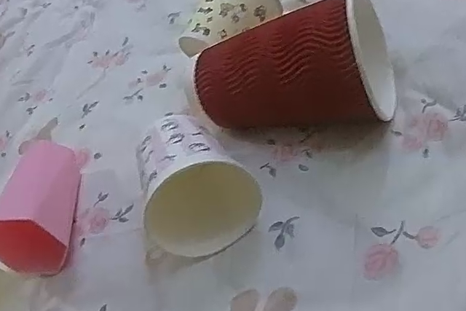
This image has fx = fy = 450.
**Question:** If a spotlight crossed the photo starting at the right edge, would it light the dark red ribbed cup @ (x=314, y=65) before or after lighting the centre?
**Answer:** Before.

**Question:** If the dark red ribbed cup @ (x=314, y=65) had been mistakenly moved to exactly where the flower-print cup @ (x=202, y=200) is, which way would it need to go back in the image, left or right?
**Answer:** Right.

